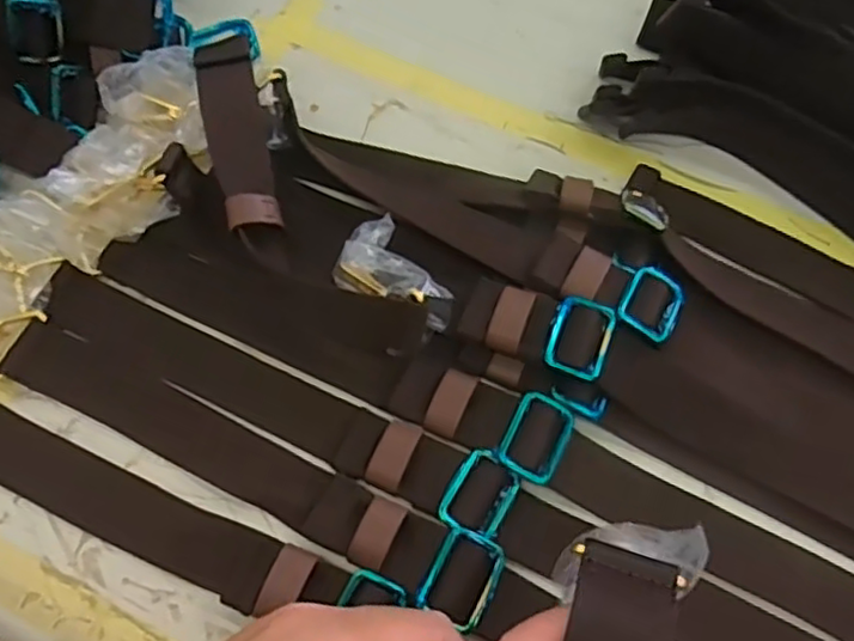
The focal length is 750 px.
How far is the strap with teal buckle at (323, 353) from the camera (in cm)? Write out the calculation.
Edges: (108, 249), (566, 457)
Physical size ≈ 27.6 cm
Apparent size = √((566 − 108)² + (457 − 249)²) = 503 px
Depth = focal length × physical size / apparent size = 750 × 27.6 / 503 = 41.2 cm
